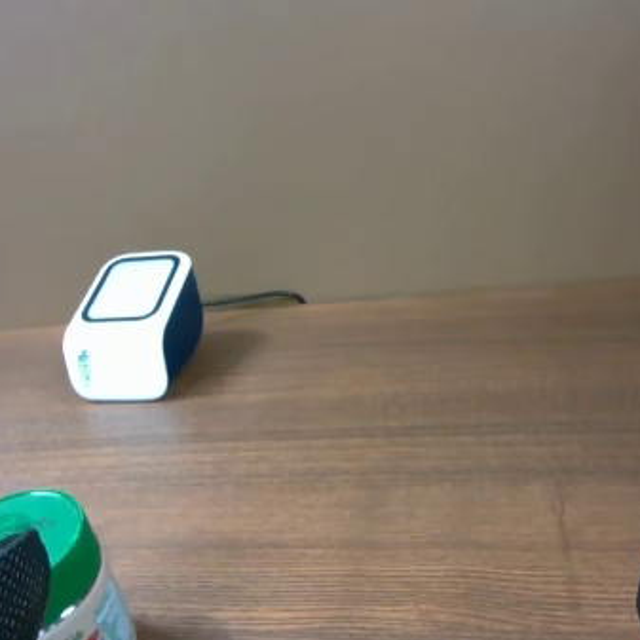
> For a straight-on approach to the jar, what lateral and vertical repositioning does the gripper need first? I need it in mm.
left 102; down 135
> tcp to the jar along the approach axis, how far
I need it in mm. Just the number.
97
